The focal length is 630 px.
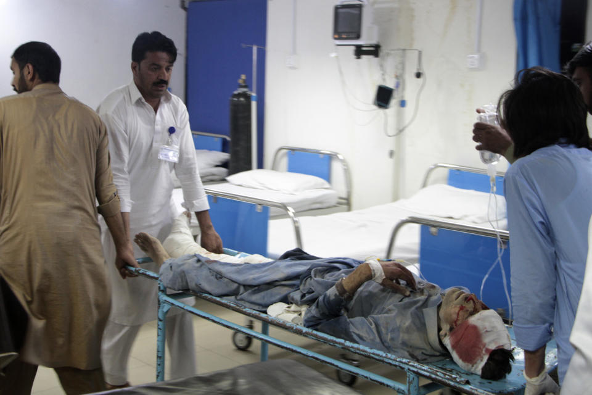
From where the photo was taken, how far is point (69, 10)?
6.19 meters

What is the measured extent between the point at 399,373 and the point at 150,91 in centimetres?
202

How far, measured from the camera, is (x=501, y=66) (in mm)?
4684

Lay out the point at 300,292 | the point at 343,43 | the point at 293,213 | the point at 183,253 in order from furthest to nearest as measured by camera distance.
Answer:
the point at 343,43 > the point at 293,213 > the point at 183,253 > the point at 300,292

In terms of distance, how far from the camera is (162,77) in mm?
2908

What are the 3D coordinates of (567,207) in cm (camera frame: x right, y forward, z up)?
(68, 157, -2)

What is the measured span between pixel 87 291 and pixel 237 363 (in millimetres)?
1395

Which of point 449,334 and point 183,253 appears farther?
point 183,253

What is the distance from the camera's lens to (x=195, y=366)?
122 inches

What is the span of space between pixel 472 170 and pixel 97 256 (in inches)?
127

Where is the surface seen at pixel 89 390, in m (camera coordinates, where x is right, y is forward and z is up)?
(-0.82, 2.50, -0.77)

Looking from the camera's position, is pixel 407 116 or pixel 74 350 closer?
pixel 74 350

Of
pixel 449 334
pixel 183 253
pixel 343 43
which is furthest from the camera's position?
pixel 343 43

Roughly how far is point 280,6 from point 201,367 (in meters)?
3.85

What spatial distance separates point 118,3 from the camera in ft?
21.5

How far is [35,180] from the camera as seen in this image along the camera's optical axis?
2.36 meters

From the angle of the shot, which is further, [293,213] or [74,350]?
[293,213]

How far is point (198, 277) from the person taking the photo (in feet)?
8.20

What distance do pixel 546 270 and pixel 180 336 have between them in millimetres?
1930

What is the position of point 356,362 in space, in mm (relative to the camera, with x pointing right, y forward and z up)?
(330, 3434, -904)

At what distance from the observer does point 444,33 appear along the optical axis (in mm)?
4984

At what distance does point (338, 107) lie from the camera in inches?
227

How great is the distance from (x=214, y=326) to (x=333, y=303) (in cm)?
231
